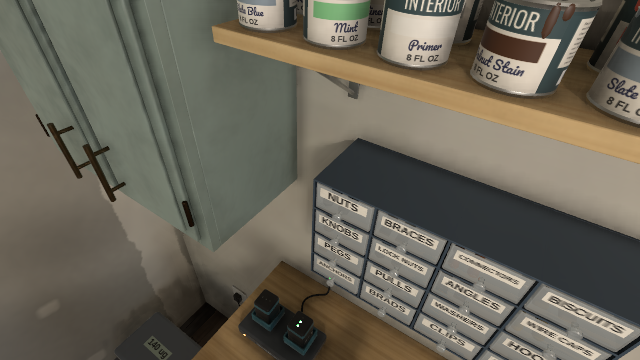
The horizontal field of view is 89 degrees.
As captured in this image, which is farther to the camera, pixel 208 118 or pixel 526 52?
pixel 208 118

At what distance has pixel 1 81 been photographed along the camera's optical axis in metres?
0.78

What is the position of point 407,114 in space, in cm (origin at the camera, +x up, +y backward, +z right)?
(11.4, -56.2, 15.2)

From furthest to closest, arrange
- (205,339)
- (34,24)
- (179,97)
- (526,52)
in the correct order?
(205,339) > (34,24) > (179,97) > (526,52)

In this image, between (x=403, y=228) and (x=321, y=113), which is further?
(x=321, y=113)

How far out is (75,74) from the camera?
0.51 m

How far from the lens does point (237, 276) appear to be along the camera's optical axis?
1.41 m

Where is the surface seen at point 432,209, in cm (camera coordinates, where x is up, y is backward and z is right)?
(-4.5, -49.6, 17.2)

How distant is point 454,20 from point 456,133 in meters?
0.27

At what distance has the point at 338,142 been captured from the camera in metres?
0.68

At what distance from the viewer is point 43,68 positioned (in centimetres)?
57.1

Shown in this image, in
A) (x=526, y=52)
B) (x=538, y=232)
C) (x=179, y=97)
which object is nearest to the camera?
(x=526, y=52)

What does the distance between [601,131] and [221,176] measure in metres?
0.51

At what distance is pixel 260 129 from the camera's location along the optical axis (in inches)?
24.28

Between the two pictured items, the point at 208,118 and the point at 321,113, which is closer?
the point at 208,118

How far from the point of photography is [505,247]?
0.44 metres

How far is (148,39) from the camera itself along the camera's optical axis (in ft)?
1.28

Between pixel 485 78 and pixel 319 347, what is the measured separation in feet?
2.60

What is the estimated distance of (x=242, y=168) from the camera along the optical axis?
61.5cm

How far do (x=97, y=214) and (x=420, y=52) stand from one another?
3.974ft

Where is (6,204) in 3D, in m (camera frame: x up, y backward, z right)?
(-0.067, -0.886, -0.856)

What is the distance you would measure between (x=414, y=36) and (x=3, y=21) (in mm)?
699

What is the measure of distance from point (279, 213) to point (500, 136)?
2.059 ft
